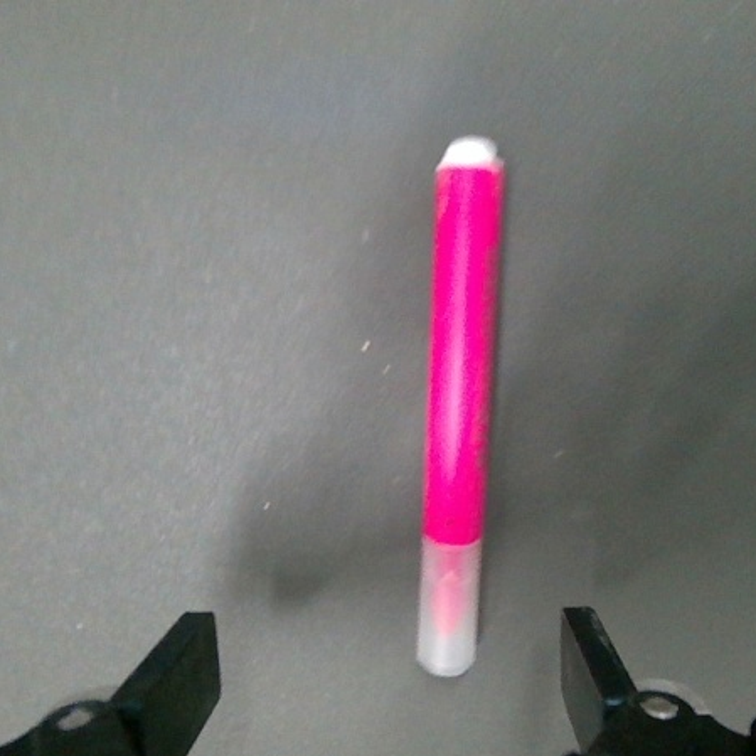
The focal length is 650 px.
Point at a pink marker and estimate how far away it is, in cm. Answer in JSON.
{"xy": [470, 169], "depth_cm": 14.8}
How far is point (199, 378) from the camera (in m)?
0.16
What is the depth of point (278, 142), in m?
0.16
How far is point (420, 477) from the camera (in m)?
0.17
